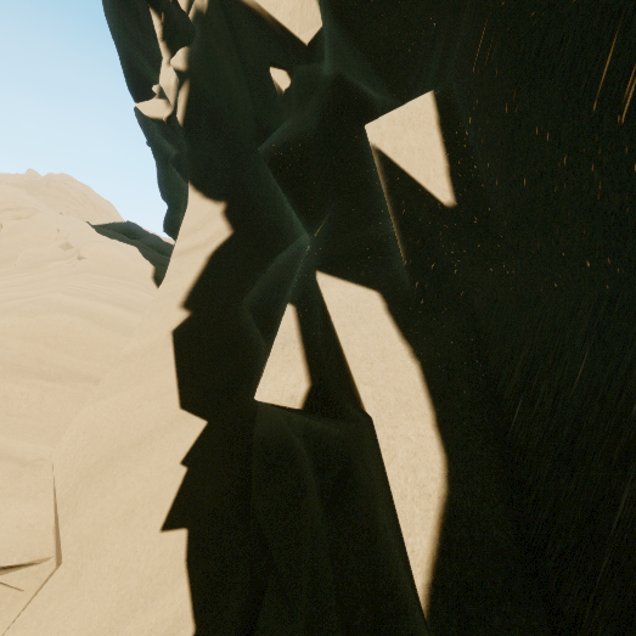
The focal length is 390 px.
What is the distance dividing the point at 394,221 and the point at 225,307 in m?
4.31

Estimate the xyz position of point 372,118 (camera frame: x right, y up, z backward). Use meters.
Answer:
(0.40, 1.49, -2.91)

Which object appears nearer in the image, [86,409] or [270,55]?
[86,409]

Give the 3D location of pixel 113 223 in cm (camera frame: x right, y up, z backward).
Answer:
(-2092, 971, -3878)

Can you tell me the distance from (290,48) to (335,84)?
2.76 metres

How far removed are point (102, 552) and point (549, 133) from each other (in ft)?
14.5

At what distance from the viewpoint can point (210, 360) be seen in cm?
488

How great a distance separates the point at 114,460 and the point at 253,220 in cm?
430

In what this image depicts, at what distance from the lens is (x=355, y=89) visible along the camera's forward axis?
3.10 metres

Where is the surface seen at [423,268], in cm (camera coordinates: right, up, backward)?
(43, 21, -161)

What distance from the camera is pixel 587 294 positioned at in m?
1.13

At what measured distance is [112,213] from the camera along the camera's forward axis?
77.3 metres

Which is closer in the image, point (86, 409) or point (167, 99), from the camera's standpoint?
point (86, 409)

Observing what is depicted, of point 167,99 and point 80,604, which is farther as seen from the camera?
point 167,99

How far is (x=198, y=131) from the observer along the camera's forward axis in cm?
823

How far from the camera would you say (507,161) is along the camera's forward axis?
1.35m

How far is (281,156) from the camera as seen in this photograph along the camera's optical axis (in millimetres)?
2744

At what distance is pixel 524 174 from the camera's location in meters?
1.28

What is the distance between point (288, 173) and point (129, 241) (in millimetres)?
25300

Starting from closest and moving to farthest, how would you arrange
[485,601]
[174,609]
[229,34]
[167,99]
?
1. [485,601]
2. [174,609]
3. [229,34]
4. [167,99]

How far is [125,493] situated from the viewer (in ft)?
12.5

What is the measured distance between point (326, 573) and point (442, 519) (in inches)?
62.3

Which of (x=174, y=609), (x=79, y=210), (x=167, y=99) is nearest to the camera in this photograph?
(x=174, y=609)
